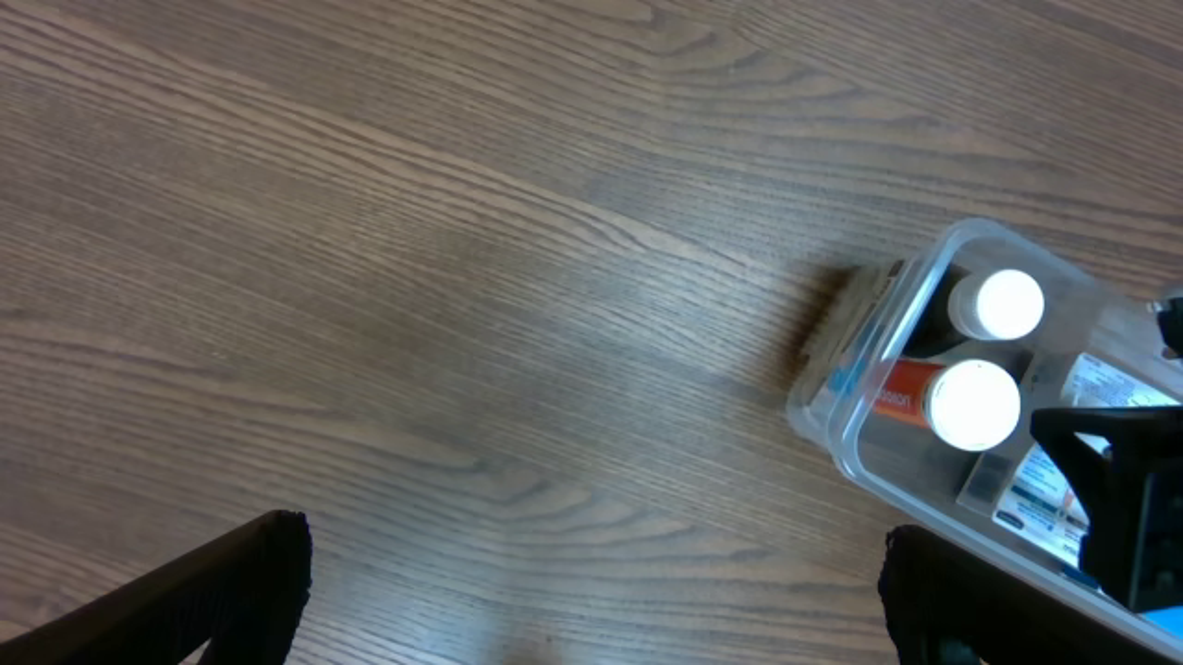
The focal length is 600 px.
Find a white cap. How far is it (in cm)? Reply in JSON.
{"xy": [971, 399], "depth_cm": 22.2}
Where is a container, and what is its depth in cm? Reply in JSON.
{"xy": [947, 483], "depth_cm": 36.9}
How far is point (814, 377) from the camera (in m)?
0.34
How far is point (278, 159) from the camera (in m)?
0.34
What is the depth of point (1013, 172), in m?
0.37
